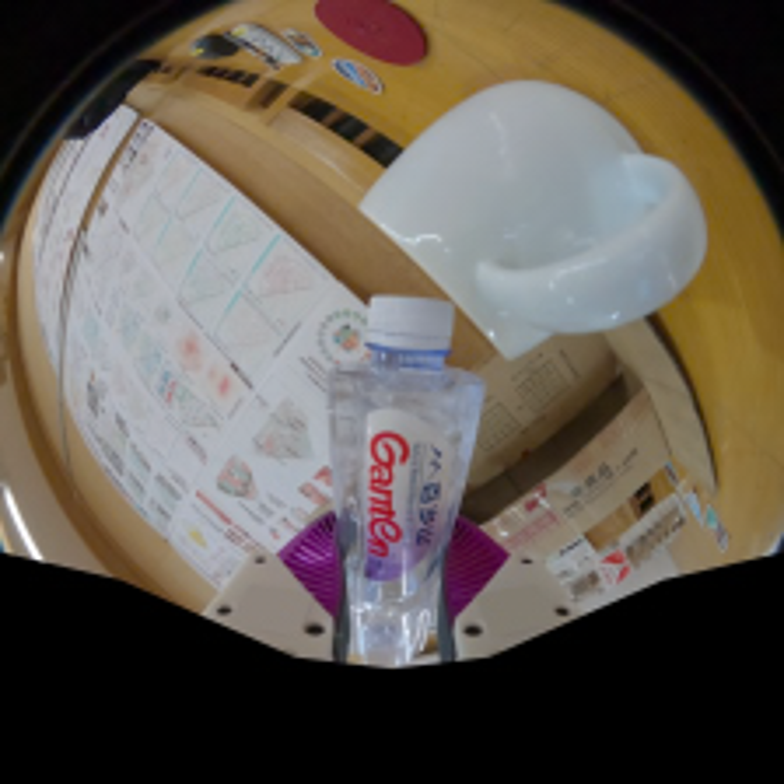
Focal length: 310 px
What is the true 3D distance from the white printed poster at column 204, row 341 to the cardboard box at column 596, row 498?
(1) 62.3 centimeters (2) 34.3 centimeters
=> 1
